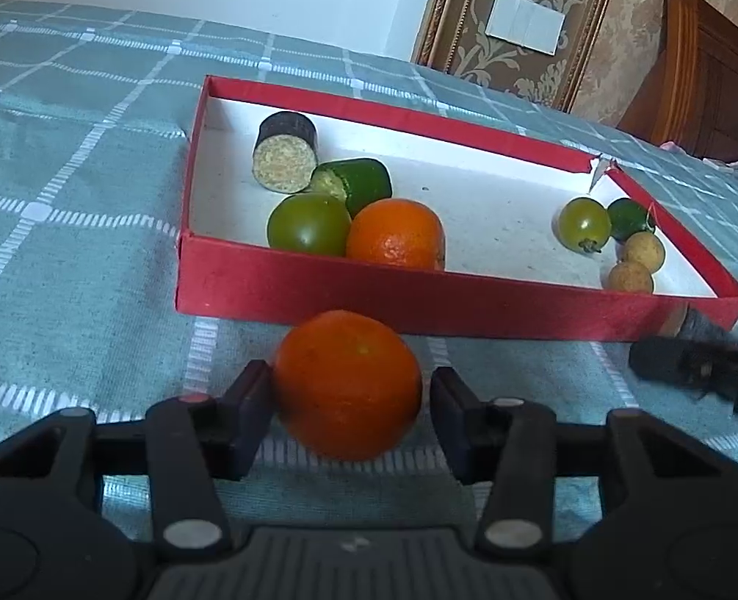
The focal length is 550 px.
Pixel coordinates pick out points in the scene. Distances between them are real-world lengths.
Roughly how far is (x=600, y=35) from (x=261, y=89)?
3.354ft

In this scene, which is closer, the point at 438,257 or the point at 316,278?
the point at 316,278

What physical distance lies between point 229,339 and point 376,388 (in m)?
0.072

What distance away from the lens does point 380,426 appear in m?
0.137

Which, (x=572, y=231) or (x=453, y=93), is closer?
(x=572, y=231)

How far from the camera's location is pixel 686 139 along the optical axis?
3.735 feet

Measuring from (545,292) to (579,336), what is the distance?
4.7cm

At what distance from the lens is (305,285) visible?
0.188m

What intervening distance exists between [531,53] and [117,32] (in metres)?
0.762

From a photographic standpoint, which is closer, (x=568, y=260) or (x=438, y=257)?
(x=438, y=257)

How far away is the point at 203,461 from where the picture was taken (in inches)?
3.21

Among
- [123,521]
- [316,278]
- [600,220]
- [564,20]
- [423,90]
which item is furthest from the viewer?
[564,20]

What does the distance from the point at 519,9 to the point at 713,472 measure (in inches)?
39.00

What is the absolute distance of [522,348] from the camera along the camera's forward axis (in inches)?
9.14

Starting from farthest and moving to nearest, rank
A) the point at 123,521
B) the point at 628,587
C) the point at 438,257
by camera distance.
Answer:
the point at 438,257 → the point at 123,521 → the point at 628,587

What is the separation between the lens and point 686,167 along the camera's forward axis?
0.722 m

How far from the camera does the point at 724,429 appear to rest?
0.715 ft

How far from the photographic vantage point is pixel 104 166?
0.254 metres

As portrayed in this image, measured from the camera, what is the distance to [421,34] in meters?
0.831

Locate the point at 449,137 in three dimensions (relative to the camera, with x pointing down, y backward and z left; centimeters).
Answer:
(-11.3, -36.8, -5.6)

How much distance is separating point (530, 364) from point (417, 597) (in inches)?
7.16

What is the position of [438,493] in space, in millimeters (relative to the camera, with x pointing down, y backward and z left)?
(59, -159, -21)

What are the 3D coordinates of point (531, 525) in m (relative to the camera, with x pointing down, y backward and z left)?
(0.030, -0.066, -0.021)
